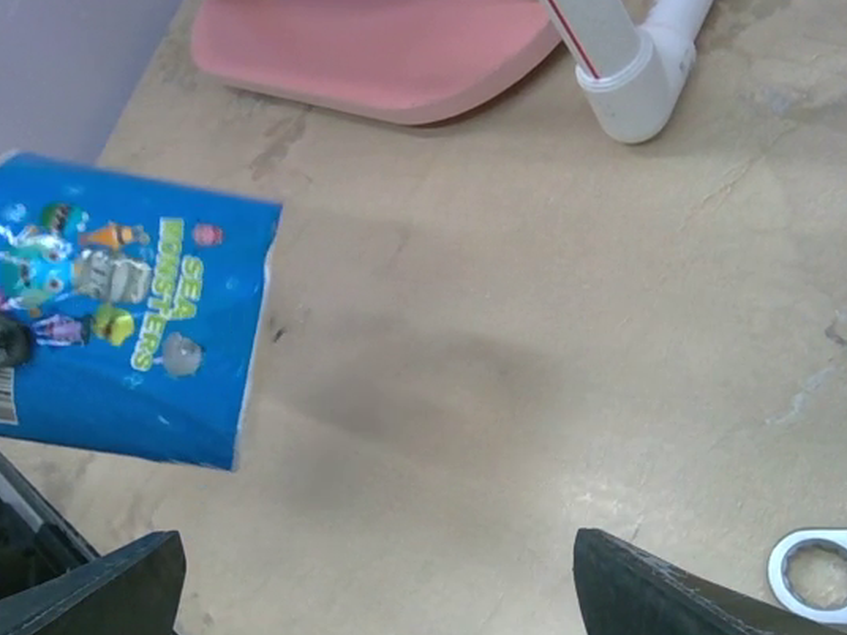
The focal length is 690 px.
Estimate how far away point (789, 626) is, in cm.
8.4
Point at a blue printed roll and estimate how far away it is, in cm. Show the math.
Location: (117, 259)
Endpoints: (72, 445), (120, 175)
Size in the image = sqrt((120 - 72)^2 + (445 - 175)^2) = 274 px
Actual size: about 9.5 cm
Distance = focal length * actual size / size in the image = 690 * 9.5 / 274 = 23.9 cm
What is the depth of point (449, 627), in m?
0.299
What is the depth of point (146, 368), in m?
0.224
